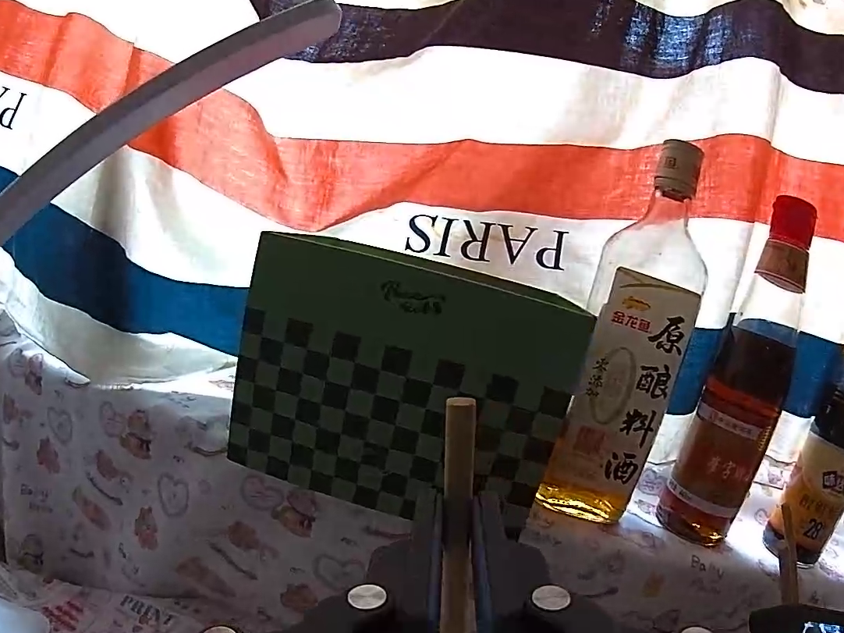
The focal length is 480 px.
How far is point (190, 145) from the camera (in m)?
0.251
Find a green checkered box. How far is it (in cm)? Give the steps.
Location: (359, 339)
Opposite edges: (241, 339), (560, 428)
Apparent size = √((560 - 241)² + (428 - 339)²) = 331 px
Physical size ≈ 17.0 cm
Distance from the camera = focal length · physical size / apparent size = 480 · 17.0 / 331 = 24.7 cm
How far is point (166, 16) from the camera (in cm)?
20.6
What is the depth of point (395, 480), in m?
0.247
